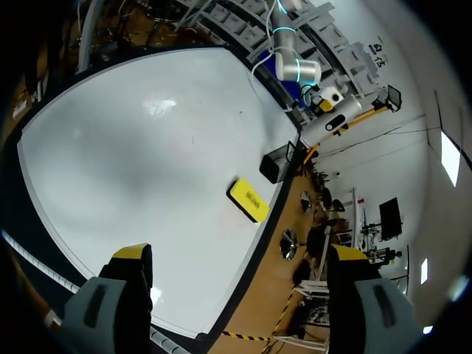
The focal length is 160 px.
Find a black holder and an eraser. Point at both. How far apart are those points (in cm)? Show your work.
Black holder: pixel (277, 163), depth ≈ 41.8 cm
Eraser: pixel (248, 199), depth ≈ 34.5 cm
Offset across the image ≈ 12.3 cm
Depth offset = 41.8 - 34.5 = 7.3 cm
Straight-line distance = √(offset across the image² + depth offset²) = √(12.3² + 7.3²) = 14.3 cm
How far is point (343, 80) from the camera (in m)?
1.184
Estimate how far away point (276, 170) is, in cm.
43.6
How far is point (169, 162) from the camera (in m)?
0.275
